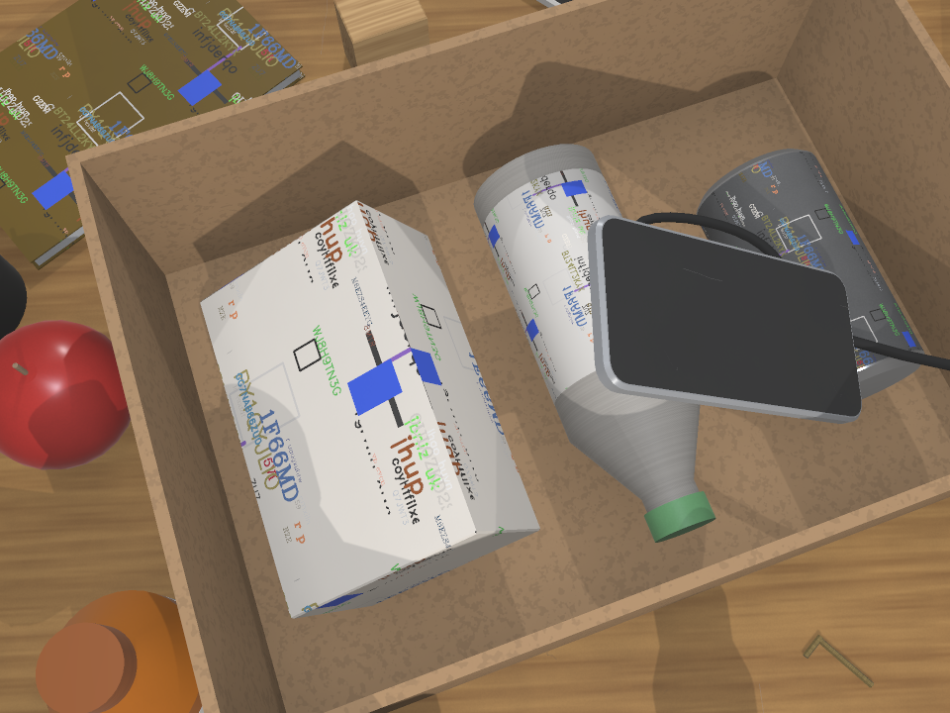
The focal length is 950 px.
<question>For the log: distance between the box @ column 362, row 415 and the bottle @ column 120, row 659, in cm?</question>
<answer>13.3</answer>
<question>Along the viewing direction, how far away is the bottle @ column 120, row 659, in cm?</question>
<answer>32.5</answer>
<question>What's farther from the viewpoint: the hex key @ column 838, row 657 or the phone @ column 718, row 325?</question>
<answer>hex key</answer>
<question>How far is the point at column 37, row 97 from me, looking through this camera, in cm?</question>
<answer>55.2</answer>
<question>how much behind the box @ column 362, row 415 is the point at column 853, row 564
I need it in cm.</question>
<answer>6.4</answer>
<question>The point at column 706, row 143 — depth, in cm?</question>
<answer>54.6</answer>
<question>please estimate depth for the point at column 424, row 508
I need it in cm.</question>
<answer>38.4</answer>
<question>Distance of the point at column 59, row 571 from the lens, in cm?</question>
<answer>47.1</answer>
